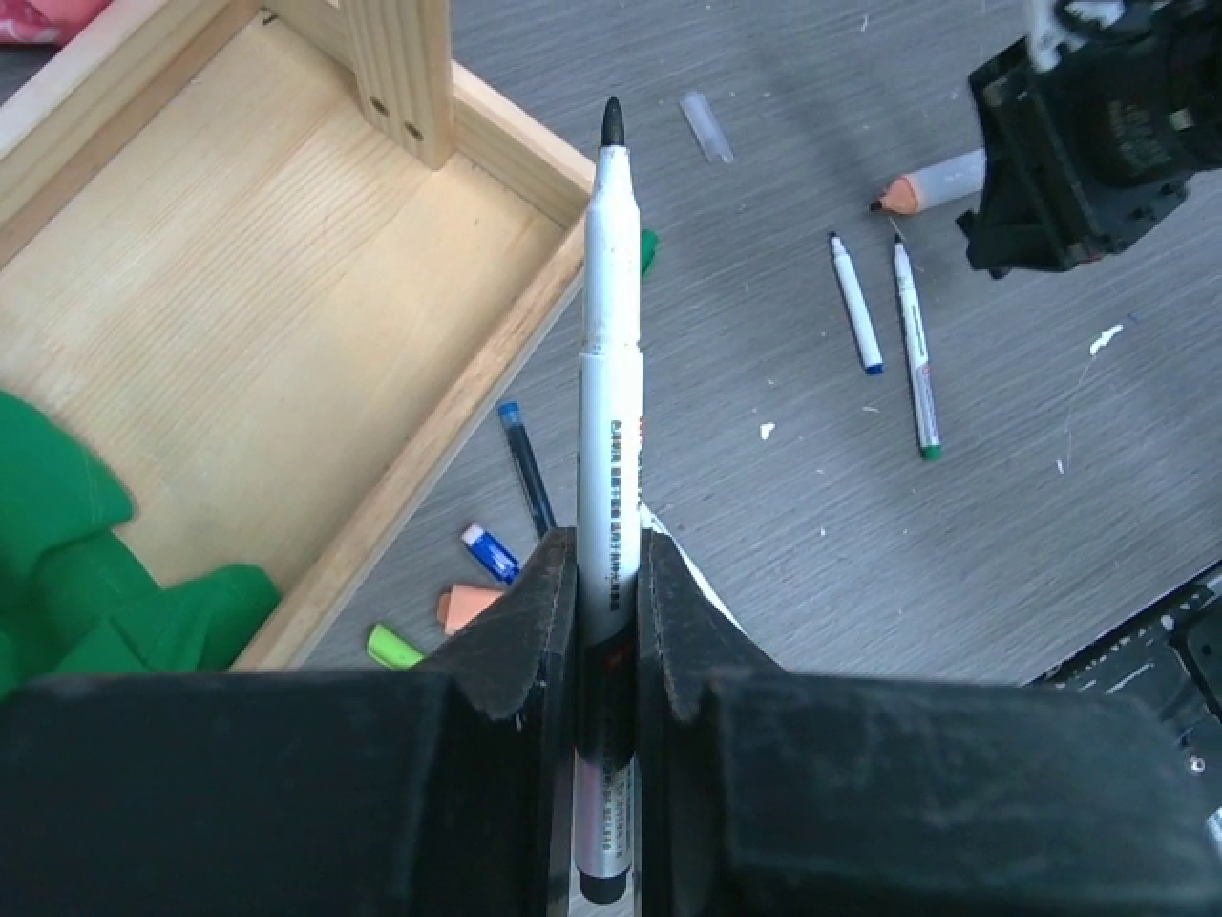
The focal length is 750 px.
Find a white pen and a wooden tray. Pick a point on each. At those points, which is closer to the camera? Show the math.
White pen: pixel (863, 329), depth ≈ 42.3 cm
Wooden tray: pixel (273, 306), depth ≈ 36.6 cm
Compare the depths: 36.6 < 42.3
Answer: wooden tray
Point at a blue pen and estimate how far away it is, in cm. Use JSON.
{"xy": [485, 549], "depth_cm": 36.2}
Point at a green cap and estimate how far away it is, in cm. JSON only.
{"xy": [388, 648], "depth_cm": 34.8}
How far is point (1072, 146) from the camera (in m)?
0.31
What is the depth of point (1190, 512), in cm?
45.3
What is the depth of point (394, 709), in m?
0.04
